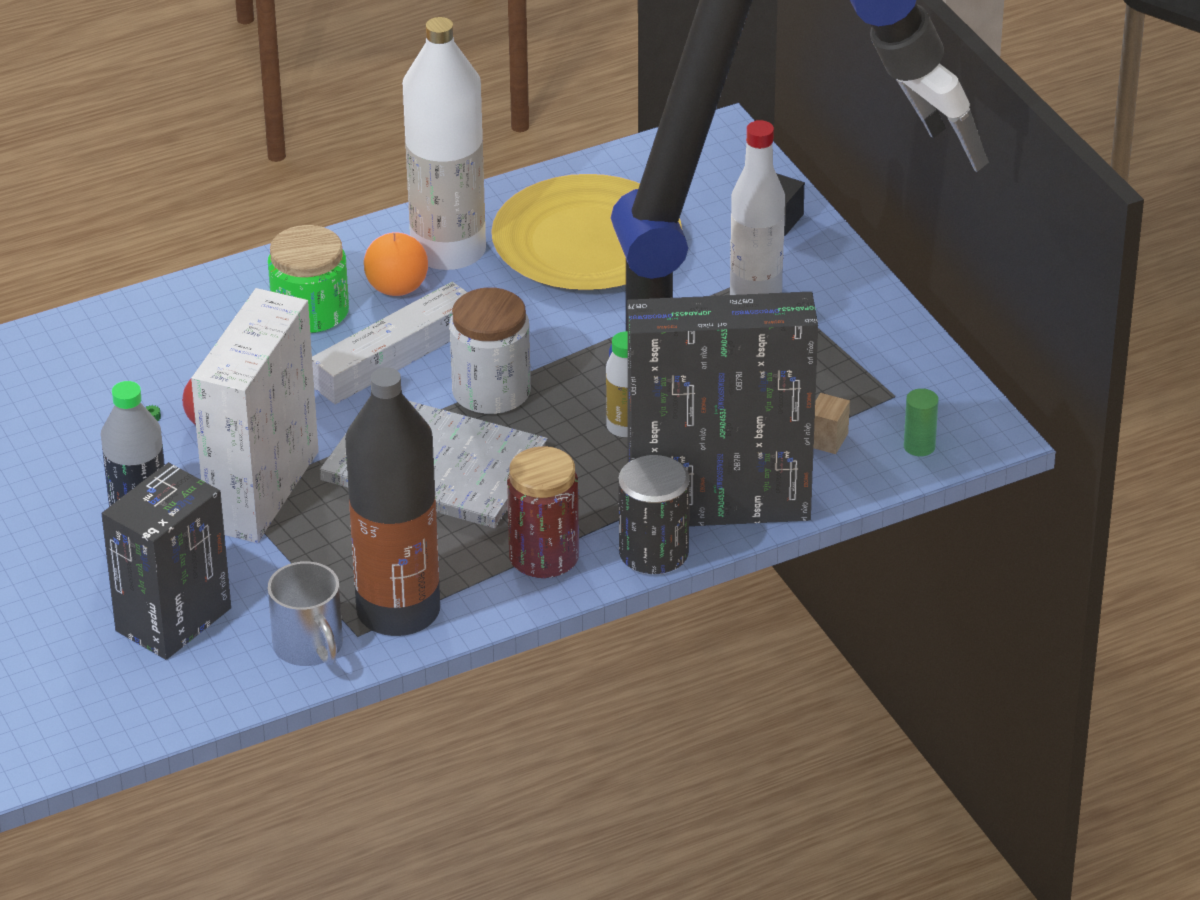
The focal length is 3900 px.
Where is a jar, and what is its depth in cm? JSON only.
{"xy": [311, 272], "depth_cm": 436.1}
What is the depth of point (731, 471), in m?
4.114
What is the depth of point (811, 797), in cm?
493.6
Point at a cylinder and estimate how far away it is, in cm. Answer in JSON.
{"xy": [921, 422], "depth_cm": 421.8}
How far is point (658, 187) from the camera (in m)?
4.164
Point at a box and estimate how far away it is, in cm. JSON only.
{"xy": [257, 411], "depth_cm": 405.8}
